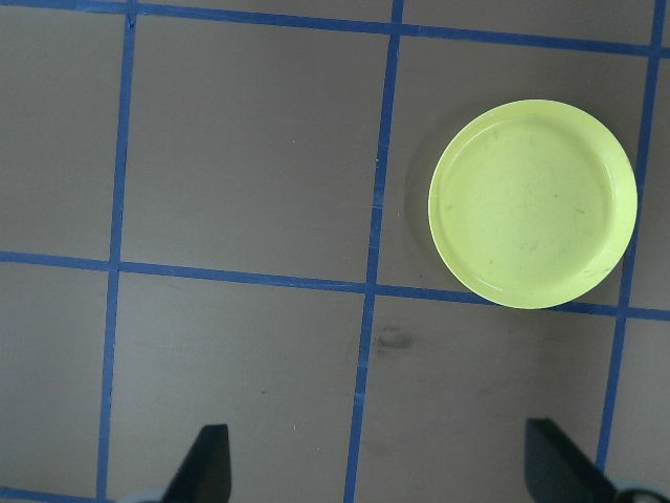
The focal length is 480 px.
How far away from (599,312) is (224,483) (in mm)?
422

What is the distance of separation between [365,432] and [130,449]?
0.759ft

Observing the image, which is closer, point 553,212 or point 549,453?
point 549,453

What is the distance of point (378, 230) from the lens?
0.453 metres

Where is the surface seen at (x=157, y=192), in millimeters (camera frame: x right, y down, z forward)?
(-170, -55, 453)

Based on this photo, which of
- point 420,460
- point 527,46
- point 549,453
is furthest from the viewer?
point 420,460

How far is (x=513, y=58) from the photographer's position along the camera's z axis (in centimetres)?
43.9

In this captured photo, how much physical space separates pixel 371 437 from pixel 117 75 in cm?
41.6

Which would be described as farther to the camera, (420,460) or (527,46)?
(420,460)

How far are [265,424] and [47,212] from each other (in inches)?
11.41

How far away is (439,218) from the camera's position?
445 millimetres

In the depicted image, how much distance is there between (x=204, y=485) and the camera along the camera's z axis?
0.118m

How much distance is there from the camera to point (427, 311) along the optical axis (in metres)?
0.458

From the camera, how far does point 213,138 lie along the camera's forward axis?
44.9 centimetres

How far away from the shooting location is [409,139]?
17.55 inches

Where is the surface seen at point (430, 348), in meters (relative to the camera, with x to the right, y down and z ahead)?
(0.087, 0.093, 0.461)

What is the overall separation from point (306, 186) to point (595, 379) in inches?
13.00

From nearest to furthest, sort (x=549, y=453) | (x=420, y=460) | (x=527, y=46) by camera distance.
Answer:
(x=549, y=453) → (x=527, y=46) → (x=420, y=460)

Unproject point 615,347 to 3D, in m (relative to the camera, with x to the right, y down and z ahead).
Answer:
(0.261, 0.091, 0.458)

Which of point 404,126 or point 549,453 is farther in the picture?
point 404,126

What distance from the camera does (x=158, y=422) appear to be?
1.545 feet

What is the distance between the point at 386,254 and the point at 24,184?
0.348 m

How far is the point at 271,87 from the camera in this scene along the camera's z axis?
444 millimetres
